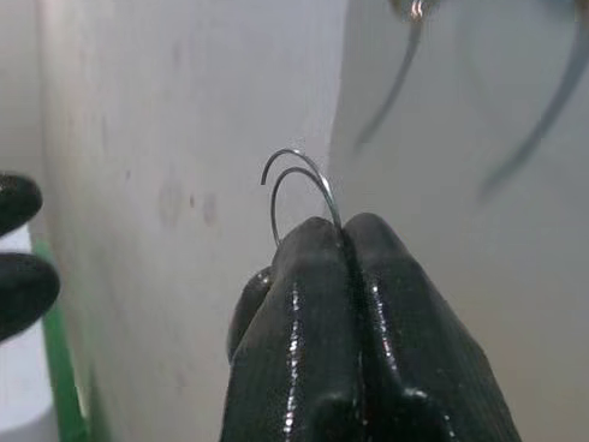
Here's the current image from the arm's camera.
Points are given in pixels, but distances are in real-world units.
pixel 566,207 ↔ pixel 426,70 distance: 6.6 cm.
pixel 566,207 z-depth: 11.9 cm.
line length pixel 481,39 to pixel 170,377: 44.1 cm.
pixel 569,9 to pixel 515,16 dist: 1.6 cm.
nearer to lens (pixel 426,70 / pixel 149,153): Pixel 426,70.
additional distance pixel 481,39 beyond pixel 569,9: 2.4 cm.
depth margin pixel 170,377 over pixel 515,16: 35.7 cm.
